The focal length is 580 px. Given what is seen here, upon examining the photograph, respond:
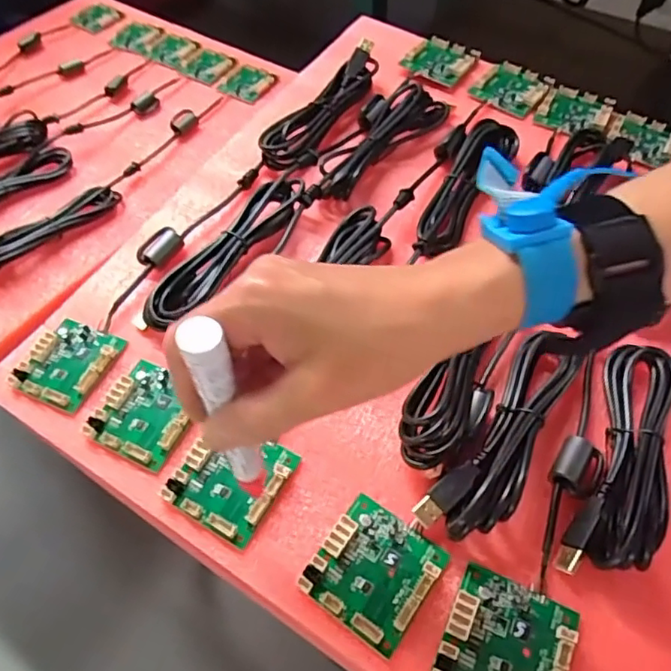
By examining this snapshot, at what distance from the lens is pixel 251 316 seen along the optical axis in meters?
0.191

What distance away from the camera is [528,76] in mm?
540

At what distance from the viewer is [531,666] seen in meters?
0.273

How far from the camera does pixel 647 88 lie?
3.981ft

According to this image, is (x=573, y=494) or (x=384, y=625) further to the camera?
(x=573, y=494)

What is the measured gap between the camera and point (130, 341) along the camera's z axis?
391mm

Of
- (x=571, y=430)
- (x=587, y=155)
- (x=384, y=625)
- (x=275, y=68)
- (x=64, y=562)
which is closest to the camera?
(x=384, y=625)

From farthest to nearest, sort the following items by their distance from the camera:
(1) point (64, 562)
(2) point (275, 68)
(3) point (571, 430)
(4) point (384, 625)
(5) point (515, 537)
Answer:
1. (1) point (64, 562)
2. (2) point (275, 68)
3. (3) point (571, 430)
4. (5) point (515, 537)
5. (4) point (384, 625)

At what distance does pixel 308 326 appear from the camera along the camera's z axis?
0.191 metres

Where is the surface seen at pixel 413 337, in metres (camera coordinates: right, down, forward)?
(0.026, 0.001, 0.195)

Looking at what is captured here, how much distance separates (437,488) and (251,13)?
1.864 m

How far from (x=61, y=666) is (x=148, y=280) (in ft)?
2.262

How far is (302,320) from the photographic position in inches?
7.50

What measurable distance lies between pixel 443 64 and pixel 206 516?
1.509ft

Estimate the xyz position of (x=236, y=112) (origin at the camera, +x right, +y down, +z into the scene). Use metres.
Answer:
(-0.120, -0.270, 0.697)

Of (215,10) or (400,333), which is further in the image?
(215,10)

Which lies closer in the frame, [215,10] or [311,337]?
[311,337]

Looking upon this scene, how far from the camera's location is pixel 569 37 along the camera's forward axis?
1107mm

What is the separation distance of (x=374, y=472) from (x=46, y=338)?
244mm

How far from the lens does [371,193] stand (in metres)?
0.467

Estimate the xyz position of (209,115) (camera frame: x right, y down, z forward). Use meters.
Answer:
(-0.150, -0.262, 0.688)

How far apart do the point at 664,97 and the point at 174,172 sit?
110.4 cm

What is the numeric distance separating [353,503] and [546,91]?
1.365 feet
